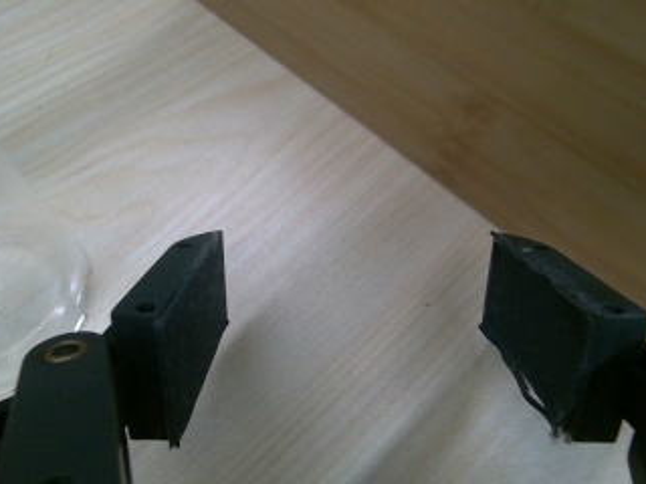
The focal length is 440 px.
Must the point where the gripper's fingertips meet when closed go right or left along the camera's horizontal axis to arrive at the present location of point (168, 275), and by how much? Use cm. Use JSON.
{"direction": "left", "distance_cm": 3.6}

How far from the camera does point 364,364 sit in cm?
10.8

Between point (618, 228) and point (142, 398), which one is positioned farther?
point (618, 228)

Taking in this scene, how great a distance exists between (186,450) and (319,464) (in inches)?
1.19

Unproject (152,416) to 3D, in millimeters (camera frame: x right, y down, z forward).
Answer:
(-26, 27, 67)

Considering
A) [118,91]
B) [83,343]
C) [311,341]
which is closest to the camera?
[83,343]

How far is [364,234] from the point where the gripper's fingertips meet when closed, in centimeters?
1.6

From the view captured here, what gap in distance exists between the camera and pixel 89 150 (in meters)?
0.139

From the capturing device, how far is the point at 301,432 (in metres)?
0.100

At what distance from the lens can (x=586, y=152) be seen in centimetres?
9.3

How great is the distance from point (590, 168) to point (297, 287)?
0.074 m

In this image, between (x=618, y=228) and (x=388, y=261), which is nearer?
(x=618, y=228)

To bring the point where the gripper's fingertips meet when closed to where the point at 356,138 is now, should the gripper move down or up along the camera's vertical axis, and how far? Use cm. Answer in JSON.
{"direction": "up", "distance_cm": 4.1}

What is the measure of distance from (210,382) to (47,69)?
133 mm

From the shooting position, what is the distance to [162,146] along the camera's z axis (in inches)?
5.53

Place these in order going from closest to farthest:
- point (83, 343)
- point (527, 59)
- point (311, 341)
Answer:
1. point (83, 343)
2. point (527, 59)
3. point (311, 341)

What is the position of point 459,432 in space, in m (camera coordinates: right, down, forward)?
(0.032, 0.044, 0.101)

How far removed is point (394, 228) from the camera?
127 millimetres

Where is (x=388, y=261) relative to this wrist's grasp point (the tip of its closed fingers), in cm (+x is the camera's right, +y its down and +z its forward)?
(0.9, -0.1, 1.0)

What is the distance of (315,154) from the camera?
140 mm

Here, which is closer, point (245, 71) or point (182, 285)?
point (182, 285)

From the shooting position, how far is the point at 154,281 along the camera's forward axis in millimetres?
73

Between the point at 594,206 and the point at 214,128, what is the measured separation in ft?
0.367

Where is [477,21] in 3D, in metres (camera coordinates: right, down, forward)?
(0.033, -0.047, 0.092)

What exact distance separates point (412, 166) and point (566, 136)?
5.0 centimetres

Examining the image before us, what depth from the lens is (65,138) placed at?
14.2cm

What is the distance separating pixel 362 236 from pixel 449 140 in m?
0.036
